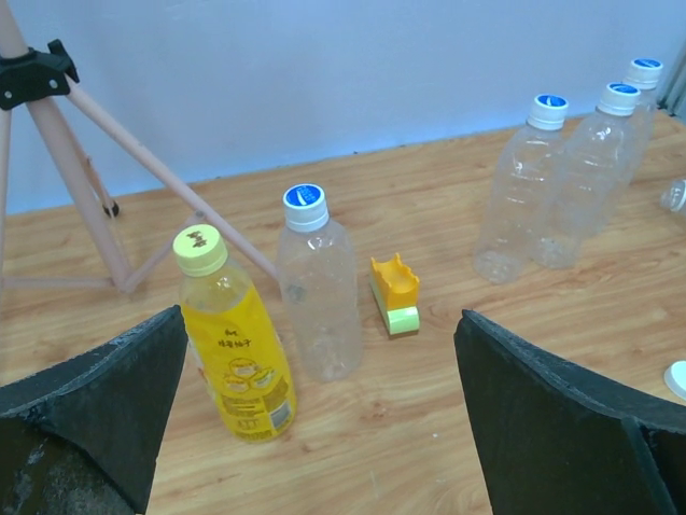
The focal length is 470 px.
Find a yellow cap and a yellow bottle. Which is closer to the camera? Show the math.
Yellow cap: pixel (200, 250), depth ≈ 27.3 cm
Yellow bottle: pixel (235, 347), depth ≈ 31.9 cm
Comparison: 27.3 < 31.9
Closer: yellow cap
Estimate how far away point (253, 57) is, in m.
0.635
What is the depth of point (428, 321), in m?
0.508
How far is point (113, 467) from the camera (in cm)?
9.7
